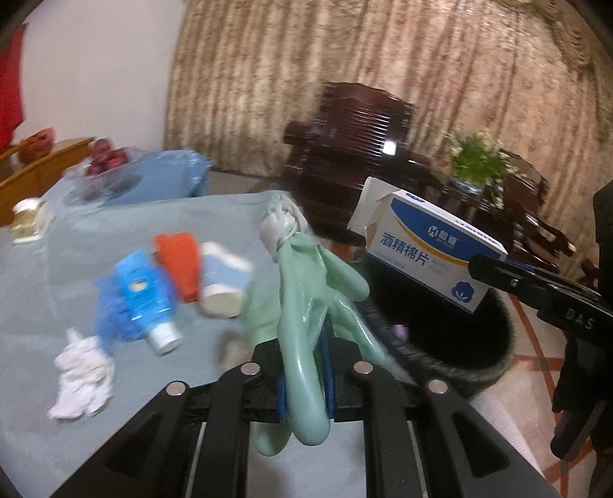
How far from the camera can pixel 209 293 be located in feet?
0.801

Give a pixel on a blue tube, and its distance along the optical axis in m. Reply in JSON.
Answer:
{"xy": [146, 294], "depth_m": 0.237}

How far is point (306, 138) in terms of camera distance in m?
1.198

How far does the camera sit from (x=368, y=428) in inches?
2.05

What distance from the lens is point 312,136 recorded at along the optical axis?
1236mm

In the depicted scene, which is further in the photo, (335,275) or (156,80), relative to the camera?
(156,80)

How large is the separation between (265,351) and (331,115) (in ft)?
6.129

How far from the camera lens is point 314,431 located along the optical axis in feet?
0.204

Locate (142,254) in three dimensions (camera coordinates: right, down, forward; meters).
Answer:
(-0.209, 0.005, 0.260)

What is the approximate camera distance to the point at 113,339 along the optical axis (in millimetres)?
198

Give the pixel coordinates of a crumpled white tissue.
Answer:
[82, 378]

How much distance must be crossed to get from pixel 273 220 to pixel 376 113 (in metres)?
1.844

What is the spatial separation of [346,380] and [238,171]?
7.698 ft

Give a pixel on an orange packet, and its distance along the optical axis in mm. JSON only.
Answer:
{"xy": [178, 262], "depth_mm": 299}

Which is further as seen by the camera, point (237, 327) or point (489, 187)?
point (489, 187)

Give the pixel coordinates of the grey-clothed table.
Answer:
(46, 266)

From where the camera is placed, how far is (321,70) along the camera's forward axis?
1.583 m

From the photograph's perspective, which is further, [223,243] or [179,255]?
[223,243]

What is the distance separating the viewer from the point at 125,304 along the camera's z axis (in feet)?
0.722

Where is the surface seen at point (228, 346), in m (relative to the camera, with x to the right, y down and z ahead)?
(-0.087, 0.108, 0.246)

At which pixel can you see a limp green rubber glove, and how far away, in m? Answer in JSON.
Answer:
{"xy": [305, 306], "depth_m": 0.100}

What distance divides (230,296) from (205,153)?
7.474 feet
